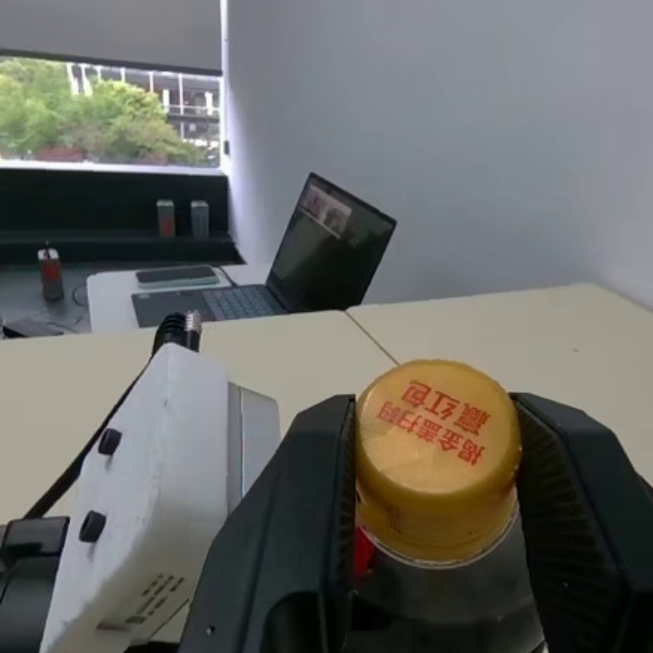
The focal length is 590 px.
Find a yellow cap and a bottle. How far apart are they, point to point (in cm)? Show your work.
Yellow cap: at (436, 423), depth ≈ 9.0 cm
Bottle: at (444, 603), depth ≈ 9.5 cm
Offset in the image plane ≈ 3.0 cm
Depth offset = 9.5 − 9.0 = 0.5 cm
Straight-line distance = √(offset in the image plane² + depth offset²) = √(3.0² + 0.5²) = 3.0 cm
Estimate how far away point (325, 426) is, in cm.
8.1
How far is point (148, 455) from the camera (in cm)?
9.5
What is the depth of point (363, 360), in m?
0.53
